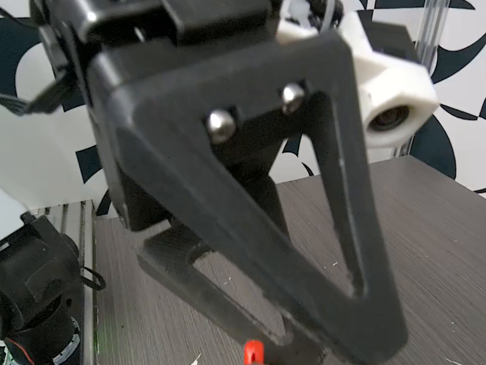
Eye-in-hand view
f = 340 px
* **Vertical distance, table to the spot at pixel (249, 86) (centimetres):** 31.5
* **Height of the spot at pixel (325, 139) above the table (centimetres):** 30.1
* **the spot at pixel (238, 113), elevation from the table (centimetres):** 31.0
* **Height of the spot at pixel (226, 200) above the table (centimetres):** 29.6
